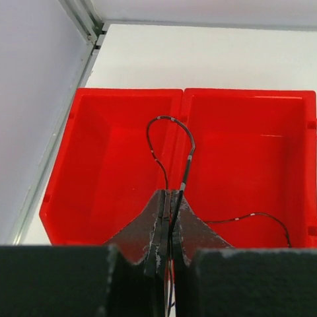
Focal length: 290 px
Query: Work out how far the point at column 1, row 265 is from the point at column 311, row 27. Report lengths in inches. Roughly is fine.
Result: It comes to 17 in.
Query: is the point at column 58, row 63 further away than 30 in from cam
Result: Nope
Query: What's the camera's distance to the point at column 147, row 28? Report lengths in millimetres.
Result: 430 mm.
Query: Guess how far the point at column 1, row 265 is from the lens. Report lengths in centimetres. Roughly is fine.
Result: Roughly 3 cm from the viewpoint.
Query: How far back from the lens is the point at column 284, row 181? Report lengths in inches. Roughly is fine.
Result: Estimated at 11 in.
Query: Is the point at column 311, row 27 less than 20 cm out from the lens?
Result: Nope
